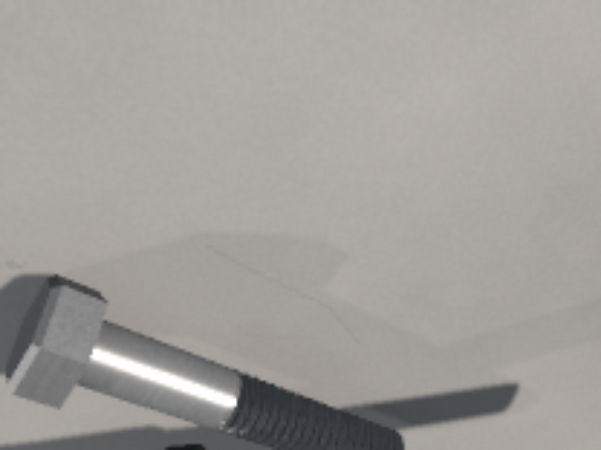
| viewer distance to the bolt located at (183, 385) | 113 millimetres |
| the point at (351, 324) camera distance | 125 millimetres |
| distance camera to the point at (114, 442) | 134 millimetres |
| depth of the point at (325, 87) | 104 millimetres |
| the point at (576, 434) z distance from camera | 145 millimetres |
| range the bolt located at (183, 385) to the point at (351, 324) | 28 millimetres |
| Euclidean the point at (576, 434)–the point at (325, 87) | 87 millimetres |
